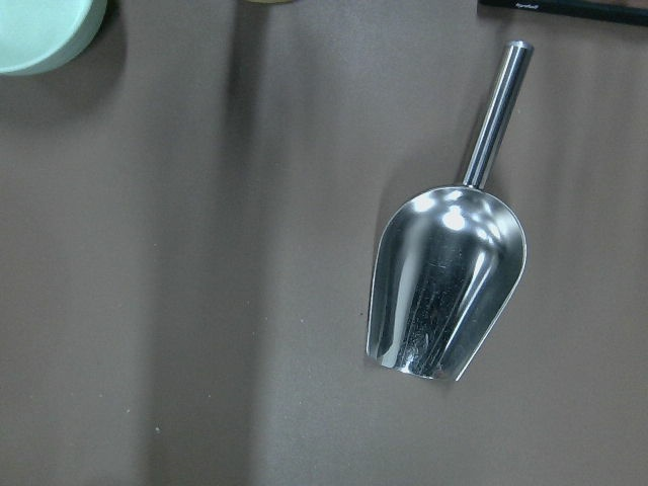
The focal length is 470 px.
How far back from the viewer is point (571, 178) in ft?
1.146

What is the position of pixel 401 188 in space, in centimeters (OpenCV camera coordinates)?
(5.7, -4.0, 35.2)

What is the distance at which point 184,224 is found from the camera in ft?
1.169

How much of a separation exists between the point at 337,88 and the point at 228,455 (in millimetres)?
294

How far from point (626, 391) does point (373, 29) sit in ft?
1.100

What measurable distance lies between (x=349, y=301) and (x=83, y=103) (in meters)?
0.251

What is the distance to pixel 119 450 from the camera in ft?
1.205

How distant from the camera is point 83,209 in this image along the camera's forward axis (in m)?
0.357

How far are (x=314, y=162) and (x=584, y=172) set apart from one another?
0.202m

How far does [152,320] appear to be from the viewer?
0.361 metres

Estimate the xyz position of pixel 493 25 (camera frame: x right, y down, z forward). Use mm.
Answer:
(124, -159, 344)

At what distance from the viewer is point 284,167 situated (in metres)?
0.353

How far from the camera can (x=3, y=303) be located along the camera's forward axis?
362 millimetres

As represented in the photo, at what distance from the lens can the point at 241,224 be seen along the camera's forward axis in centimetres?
35.6

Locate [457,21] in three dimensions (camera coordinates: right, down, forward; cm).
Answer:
(9.7, -16.2, 34.5)

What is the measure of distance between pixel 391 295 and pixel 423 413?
0.102m

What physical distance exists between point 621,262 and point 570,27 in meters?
0.179

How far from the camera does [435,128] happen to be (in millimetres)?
349
